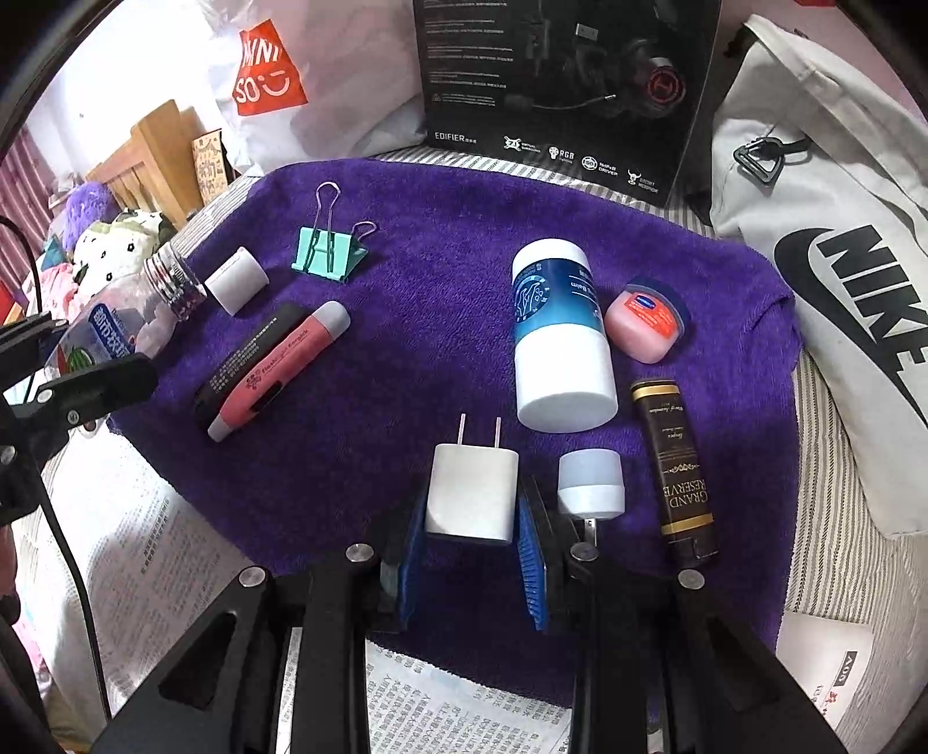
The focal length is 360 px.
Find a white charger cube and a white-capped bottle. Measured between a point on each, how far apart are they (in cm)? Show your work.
White charger cube: pixel (471, 488), depth ~ 10.4 cm
White-capped bottle: pixel (565, 383), depth ~ 10.8 cm
Offset in the image plane ~ 4.3 cm
Depth offset = 10.8 - 10.4 = 0.4 cm
Total distance = sqrt(offset in the image plane**2 + depth offset**2) = sqrt(4.3**2 + 0.4**2) = 4.3 cm
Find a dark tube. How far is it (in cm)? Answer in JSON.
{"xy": [688, 532], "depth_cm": 10.5}
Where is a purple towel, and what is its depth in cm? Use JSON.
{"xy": [294, 485], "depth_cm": 12.9}
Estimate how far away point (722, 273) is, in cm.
14.4
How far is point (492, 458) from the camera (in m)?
0.11
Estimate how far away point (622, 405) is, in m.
0.14
